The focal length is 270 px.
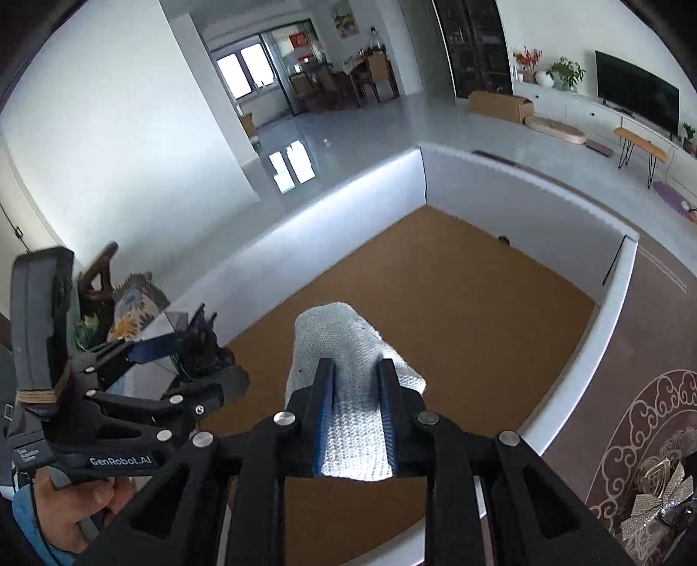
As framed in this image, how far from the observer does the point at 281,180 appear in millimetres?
2084

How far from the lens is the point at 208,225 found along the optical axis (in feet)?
5.800

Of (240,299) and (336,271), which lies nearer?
(240,299)

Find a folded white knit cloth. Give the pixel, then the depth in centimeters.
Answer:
[344, 344], 12.2 centimeters

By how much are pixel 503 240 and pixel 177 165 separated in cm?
194.8

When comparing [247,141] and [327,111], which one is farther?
[327,111]

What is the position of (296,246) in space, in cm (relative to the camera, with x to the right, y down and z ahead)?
(-5.8, -5.6, 27.7)

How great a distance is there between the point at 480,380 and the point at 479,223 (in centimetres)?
19.8

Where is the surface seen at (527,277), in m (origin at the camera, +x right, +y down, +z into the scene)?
(0.192, -0.024, 0.244)

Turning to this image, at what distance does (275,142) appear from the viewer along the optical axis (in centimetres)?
314.4

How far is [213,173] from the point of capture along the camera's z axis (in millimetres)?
1577

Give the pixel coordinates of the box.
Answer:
(566, 392)

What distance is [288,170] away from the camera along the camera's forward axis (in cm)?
220.8

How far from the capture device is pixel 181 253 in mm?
1741

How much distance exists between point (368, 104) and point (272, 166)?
208.9 cm

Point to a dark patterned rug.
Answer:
(654,414)

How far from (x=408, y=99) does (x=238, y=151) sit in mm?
2405

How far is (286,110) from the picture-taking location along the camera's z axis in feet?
13.757

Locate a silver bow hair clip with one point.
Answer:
(658,501)

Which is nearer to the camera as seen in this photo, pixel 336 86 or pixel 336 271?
pixel 336 271

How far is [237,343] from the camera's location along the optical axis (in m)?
0.295
